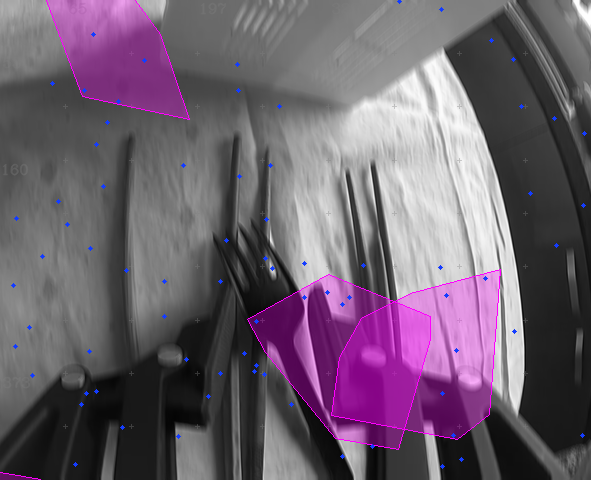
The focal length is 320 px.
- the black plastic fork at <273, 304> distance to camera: 14 cm
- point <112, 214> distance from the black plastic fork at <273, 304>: 8 cm
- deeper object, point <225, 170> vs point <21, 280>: point <225, 170>
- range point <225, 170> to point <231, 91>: 5 cm
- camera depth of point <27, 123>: 10 cm
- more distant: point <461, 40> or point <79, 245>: point <461, 40>
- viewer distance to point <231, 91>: 16 cm
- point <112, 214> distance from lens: 12 cm
